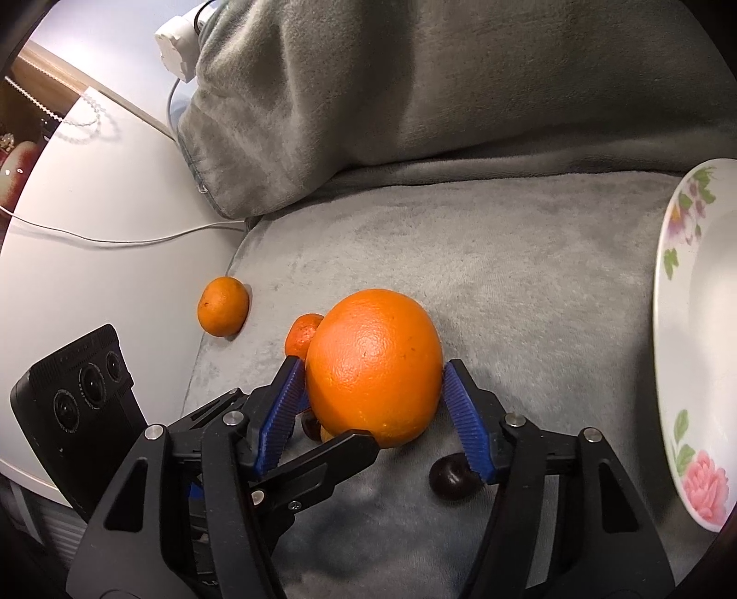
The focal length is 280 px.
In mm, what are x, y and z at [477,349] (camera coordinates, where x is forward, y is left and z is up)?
(138, -56, -30)

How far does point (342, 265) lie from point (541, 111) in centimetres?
18.4

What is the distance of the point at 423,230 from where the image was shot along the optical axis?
0.631 feet

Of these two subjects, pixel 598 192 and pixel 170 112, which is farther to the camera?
pixel 170 112

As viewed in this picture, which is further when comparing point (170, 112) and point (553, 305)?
point (170, 112)

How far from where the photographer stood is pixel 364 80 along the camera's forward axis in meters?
0.14

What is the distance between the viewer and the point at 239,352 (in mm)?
285

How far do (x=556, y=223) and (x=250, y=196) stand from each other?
319 mm

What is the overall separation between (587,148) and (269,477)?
0.23 meters

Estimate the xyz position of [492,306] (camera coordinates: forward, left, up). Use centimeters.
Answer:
(14.2, -6.5, -0.8)

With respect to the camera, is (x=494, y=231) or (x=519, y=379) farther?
(x=494, y=231)

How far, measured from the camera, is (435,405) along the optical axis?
4.50 inches

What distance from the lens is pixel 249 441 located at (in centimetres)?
6.9

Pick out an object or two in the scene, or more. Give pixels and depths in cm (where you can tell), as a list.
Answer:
- plate (691, 322)
- big orange (373, 364): 10.5 cm
- dark round fruit (453, 475): 10.3 cm
- grey blanket (529, 258): 13.7 cm

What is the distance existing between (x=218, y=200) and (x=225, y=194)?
0.01 metres

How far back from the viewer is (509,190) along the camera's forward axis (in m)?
0.16

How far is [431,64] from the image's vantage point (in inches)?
4.57

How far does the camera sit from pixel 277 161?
23.9 centimetres
